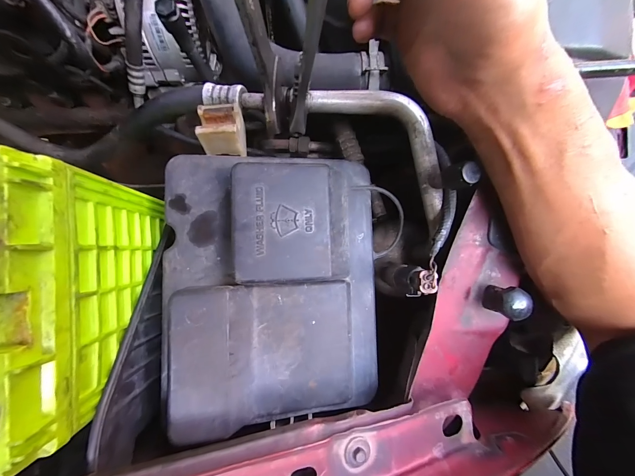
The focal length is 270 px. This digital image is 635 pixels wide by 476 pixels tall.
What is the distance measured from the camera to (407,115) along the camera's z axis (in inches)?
8.86

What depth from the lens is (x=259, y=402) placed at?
0.226 metres

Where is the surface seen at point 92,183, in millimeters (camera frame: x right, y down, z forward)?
(-159, -38, 190)

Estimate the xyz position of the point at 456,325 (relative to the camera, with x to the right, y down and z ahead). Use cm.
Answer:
(12.1, 7.6, 23.4)

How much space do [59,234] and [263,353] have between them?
16.2 centimetres

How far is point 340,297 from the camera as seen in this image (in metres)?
0.245

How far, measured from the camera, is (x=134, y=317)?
22.3 centimetres

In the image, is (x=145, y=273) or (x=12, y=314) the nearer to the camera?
(x=12, y=314)

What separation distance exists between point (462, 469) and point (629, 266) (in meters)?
0.180

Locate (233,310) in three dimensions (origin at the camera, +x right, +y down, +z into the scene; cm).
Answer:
(-6.6, 5.7, 21.2)

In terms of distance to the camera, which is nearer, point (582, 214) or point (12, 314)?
point (12, 314)

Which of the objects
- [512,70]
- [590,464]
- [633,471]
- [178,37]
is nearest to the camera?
[512,70]

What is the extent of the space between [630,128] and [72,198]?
1.630 ft

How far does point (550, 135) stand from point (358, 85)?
0.534ft

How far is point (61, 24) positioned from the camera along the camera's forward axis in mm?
290

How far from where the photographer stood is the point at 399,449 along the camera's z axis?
20.0 cm

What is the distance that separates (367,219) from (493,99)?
0.138 meters

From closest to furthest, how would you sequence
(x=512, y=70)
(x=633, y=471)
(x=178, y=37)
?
(x=512, y=70) → (x=633, y=471) → (x=178, y=37)

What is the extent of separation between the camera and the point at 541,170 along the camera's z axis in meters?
0.162

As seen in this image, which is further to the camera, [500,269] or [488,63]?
[500,269]

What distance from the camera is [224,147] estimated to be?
0.782 feet

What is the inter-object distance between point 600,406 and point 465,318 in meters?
0.092

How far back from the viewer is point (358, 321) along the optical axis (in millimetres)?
252
